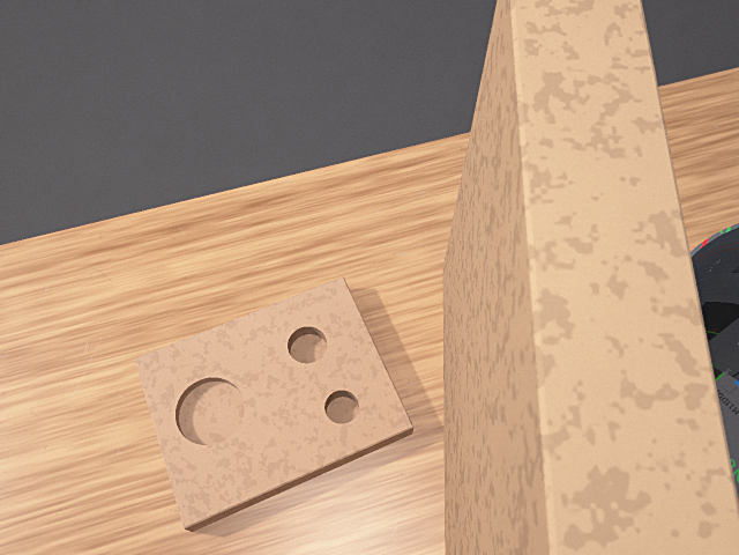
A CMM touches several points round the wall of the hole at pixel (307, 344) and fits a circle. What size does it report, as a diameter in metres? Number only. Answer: 0.015
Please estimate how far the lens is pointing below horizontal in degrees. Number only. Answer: 64
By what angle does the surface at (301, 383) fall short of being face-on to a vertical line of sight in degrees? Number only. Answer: 0
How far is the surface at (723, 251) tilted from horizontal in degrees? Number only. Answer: 89
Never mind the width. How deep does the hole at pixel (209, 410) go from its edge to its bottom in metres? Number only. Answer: 0.005
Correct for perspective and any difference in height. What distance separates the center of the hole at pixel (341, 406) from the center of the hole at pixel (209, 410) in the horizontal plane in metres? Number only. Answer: 0.047
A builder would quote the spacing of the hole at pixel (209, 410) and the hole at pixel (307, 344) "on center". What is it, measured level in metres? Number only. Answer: 0.042
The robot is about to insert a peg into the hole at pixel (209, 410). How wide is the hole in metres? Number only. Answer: 0.025
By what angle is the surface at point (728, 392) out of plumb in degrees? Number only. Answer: 90
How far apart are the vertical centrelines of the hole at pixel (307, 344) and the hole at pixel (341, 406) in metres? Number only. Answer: 0.027
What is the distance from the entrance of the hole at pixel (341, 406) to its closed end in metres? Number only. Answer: 0.009
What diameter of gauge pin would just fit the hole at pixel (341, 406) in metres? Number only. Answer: 0.012
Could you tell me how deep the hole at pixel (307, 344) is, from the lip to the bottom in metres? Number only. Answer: 0.008
